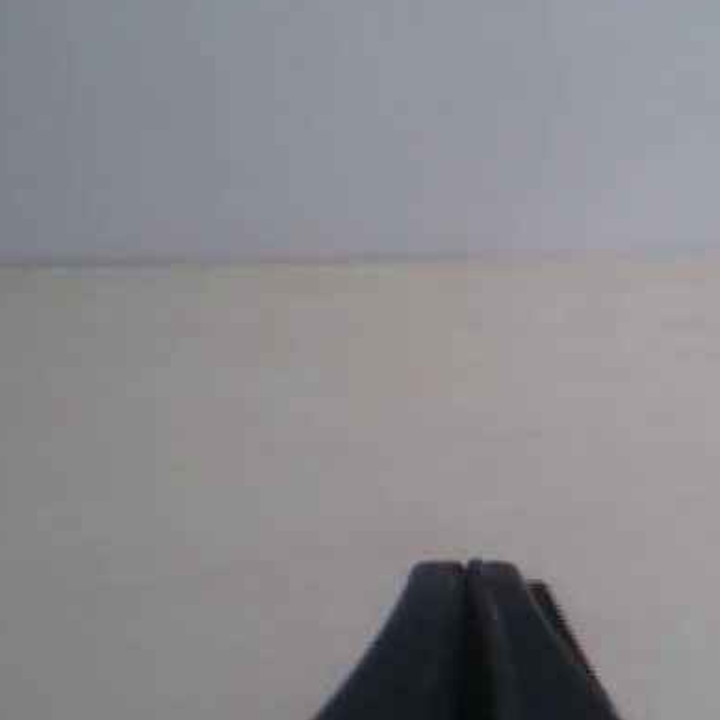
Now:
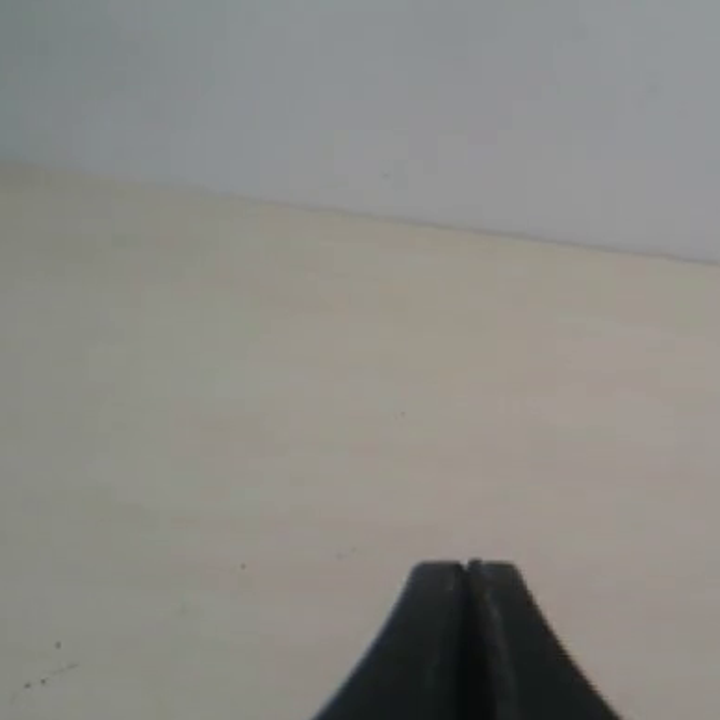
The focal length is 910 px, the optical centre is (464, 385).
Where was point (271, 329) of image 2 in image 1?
out of view
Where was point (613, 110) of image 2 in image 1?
[152, 144]
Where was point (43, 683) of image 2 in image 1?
out of view
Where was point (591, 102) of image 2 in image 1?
[124, 138]
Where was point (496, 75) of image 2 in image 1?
[1, 118]
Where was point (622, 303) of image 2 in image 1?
[198, 353]
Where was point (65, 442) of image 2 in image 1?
out of view
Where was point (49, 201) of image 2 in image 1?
out of view
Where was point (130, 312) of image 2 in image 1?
out of view
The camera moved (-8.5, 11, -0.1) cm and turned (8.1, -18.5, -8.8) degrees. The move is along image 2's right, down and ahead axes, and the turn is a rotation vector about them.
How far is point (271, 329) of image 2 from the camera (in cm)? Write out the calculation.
In image 1: out of view, so can't triangulate
Depth by eye ≈ 52.2 cm
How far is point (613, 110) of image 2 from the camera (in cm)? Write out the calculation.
In image 1: (152, 144)
Lens distortion: small
Without the rotation = (152, 144) rotated by (-8.1, 18.5, 8.8) degrees = (488, 267)
Shift in y = 267 - 110 = 157 px
Pixels from centre = 267 - 385 = -118 px
Depth = (focal length * move down - pixels from centre * move ahead) / shift = (910 * 11 - (-118) * (-0.1)) / 157 = (10010 - 11.8) / 157 = 9998.2 / 157 = 63.7 cm
